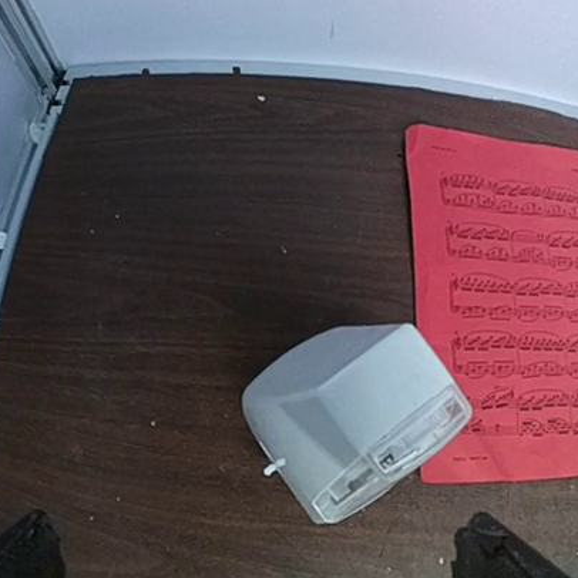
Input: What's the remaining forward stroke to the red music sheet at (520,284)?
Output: 262 millimetres
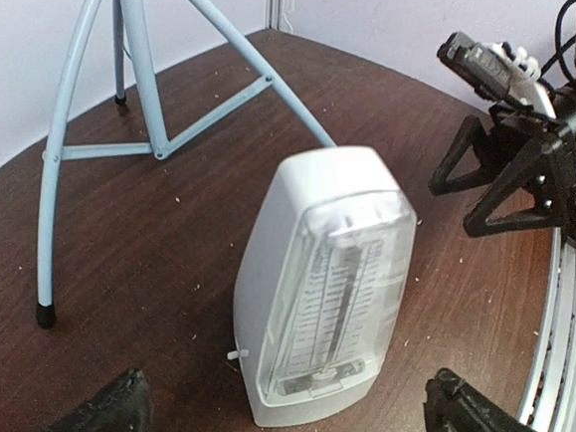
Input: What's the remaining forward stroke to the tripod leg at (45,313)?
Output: 119 millimetres
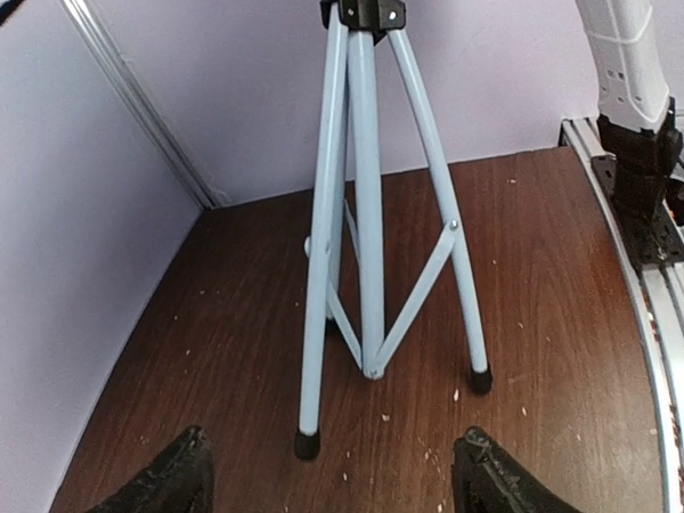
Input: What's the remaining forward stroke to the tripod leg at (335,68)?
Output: 193 millimetres
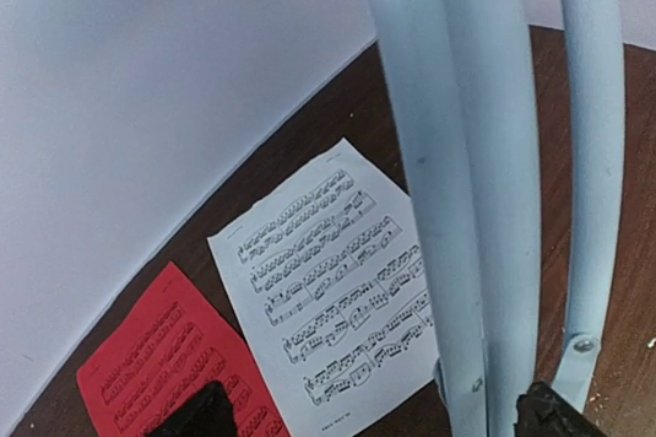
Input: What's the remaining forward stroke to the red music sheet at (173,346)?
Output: 222 millimetres
